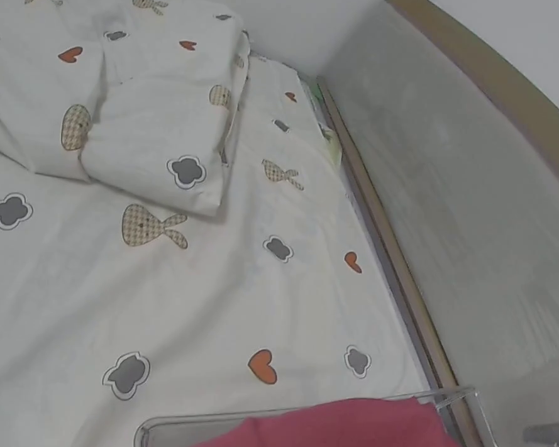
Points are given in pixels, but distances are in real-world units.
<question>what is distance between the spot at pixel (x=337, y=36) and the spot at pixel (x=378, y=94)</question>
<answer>34.4cm.</answer>
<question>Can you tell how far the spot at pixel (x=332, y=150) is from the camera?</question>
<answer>79.7cm.</answer>
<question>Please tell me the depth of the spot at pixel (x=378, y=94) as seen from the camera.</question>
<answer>74.7cm.</answer>
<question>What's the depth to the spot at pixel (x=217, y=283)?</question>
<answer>38.8cm.</answer>
